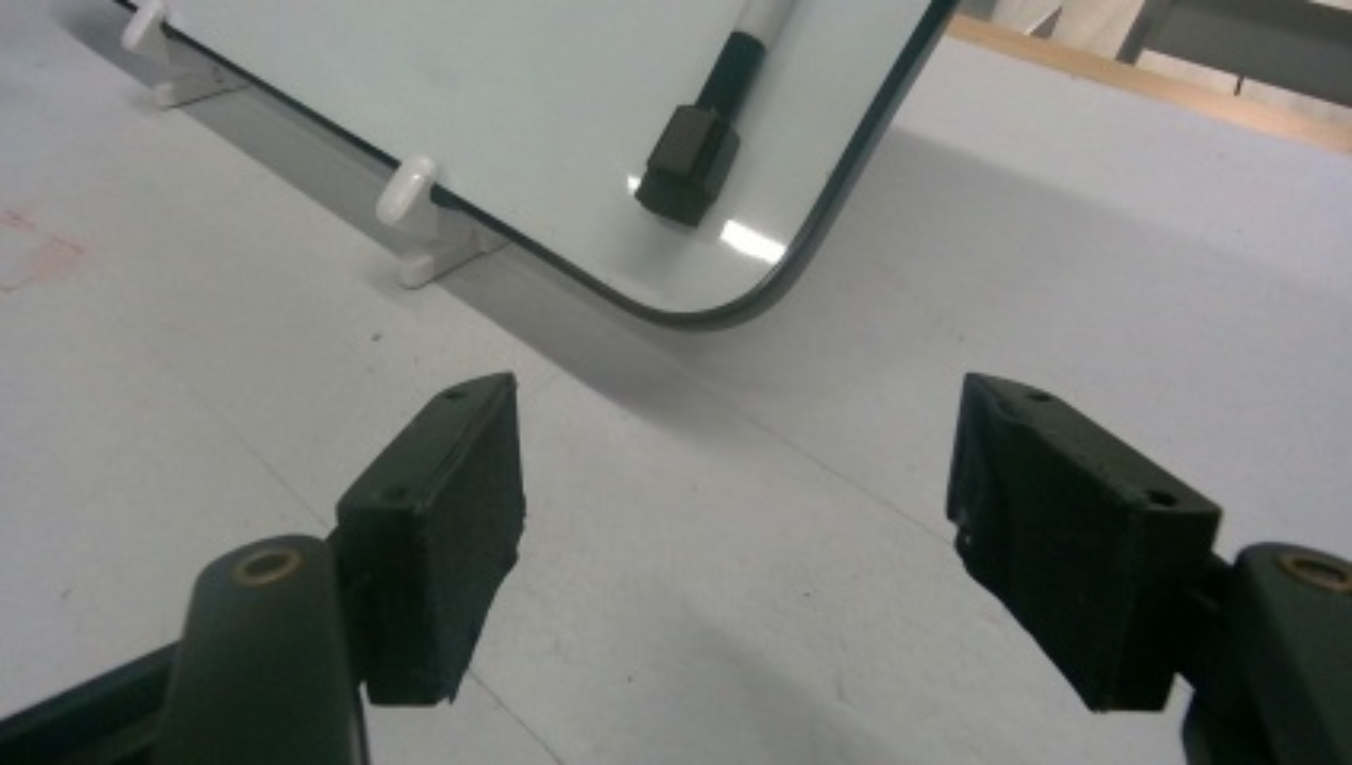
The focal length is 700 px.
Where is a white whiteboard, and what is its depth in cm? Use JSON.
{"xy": [524, 87], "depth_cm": 19.5}
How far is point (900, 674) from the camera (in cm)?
14.5
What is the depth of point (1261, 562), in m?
0.063
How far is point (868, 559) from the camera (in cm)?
16.2
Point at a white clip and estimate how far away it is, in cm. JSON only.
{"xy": [409, 215], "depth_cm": 20.0}
